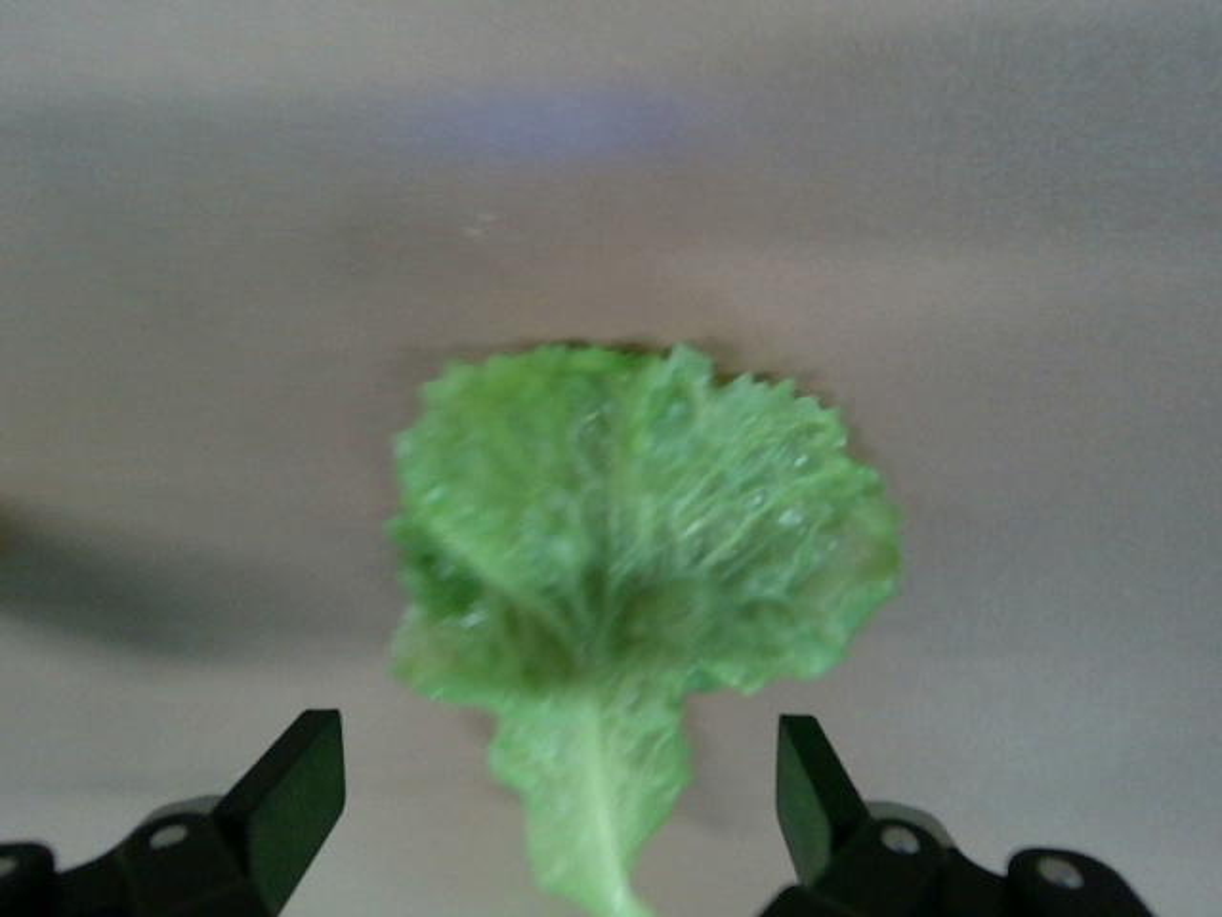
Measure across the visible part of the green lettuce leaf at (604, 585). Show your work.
Real size ≈ 10.0 cm
Endpoints: (402, 433), (747, 692)
Size in pixels = √((747 - 402)² + (692 - 433)²) = 431 px
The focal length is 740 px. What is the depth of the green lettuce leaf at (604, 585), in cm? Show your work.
Depth = focal length · real size / size in pixels = 740 · 10.0 / 431 = 17.2 cm
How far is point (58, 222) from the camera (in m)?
0.153
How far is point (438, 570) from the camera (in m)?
0.186
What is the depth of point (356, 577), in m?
0.198
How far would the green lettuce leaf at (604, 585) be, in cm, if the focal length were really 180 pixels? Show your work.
Depth = focal length · real size / size in pixels = 180 · 10.0 / 431 = 4.2 cm
